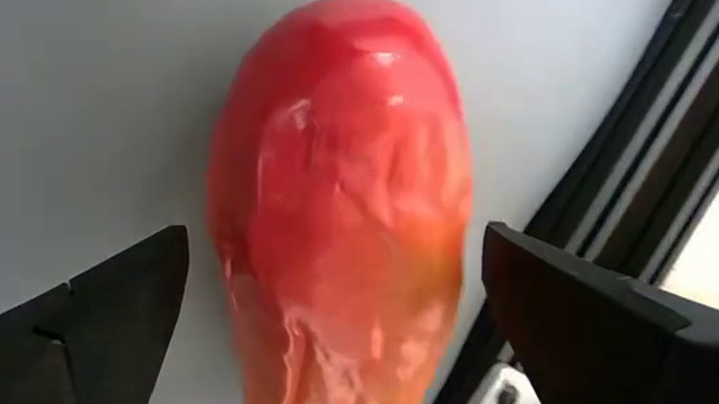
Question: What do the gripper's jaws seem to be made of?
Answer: They seem to be made of dark plastic or rubber.

Question: Starting from the current fingertip position, how should the arm move in the gripper frame to reach the mango at (338, 190) (mm)? Roughly is fine.
Answer: To get to the mango at (338, 190): 3 mm left, 24 mm up and 19 mm back.

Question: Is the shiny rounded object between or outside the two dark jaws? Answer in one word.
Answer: Between

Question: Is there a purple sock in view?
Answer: No, there is no purple sock in view.

